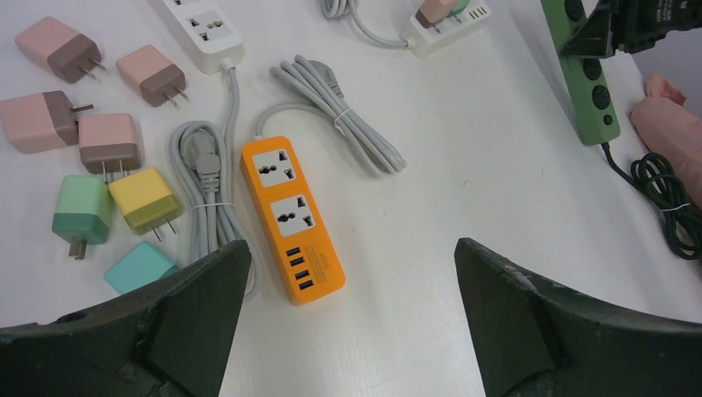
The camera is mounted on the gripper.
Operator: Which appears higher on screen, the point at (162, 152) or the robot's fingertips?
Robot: the point at (162, 152)
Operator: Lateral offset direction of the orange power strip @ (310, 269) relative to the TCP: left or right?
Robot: left
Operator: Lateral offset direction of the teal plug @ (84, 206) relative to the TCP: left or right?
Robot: left
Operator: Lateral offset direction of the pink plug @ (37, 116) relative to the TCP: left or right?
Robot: left
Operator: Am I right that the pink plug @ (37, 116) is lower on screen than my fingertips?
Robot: no
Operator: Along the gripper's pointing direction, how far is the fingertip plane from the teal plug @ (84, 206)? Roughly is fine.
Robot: 9 cm
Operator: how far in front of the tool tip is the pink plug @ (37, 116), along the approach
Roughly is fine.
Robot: 16 cm
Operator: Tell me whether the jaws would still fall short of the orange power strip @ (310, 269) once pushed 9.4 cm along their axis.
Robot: no
